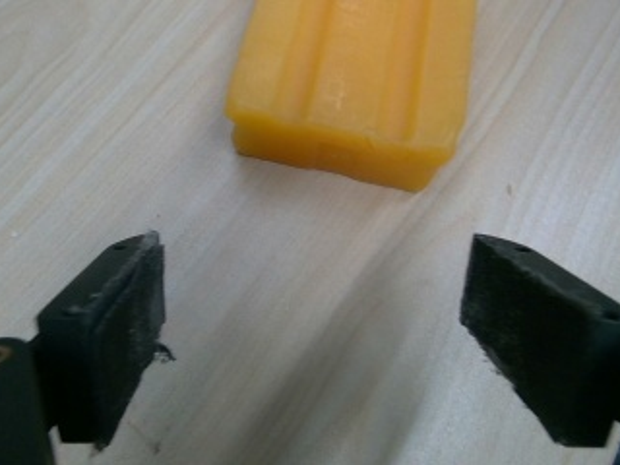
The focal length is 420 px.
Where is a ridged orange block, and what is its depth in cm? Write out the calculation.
Pixel: (349, 88)
Edges: (233, 77), (465, 97)
Span in the image = √((465 - 233)² + (97 - 77)²) = 233 px
Physical span ≈ 7.1 cm
Distance from the camera = focal length × physical span / span in the image = 420 × 7.1 / 233 = 12.8 cm
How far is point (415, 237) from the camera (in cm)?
14.5
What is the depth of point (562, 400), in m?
0.068
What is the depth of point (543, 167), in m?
0.152
